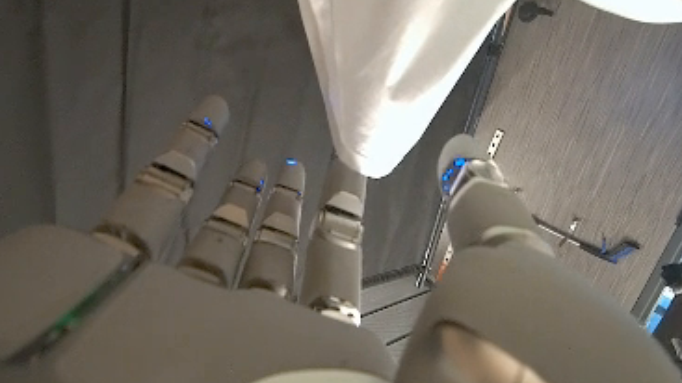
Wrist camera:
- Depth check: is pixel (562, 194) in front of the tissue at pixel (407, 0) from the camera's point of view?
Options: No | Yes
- No
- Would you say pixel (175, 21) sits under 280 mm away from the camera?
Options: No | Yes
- No
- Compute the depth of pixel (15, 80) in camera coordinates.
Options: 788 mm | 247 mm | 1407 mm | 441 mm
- 441 mm
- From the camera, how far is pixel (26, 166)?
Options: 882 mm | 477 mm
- 477 mm
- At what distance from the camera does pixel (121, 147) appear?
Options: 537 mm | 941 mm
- 537 mm
